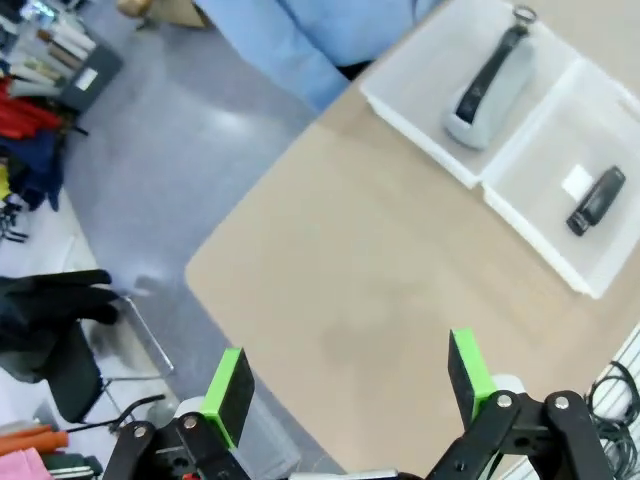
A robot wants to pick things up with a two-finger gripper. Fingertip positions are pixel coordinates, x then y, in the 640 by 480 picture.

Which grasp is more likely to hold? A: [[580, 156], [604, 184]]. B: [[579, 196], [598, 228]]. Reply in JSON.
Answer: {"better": "B", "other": "finger_hits_object"}

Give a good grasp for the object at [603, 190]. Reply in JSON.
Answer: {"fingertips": [[585, 185], [610, 213]]}

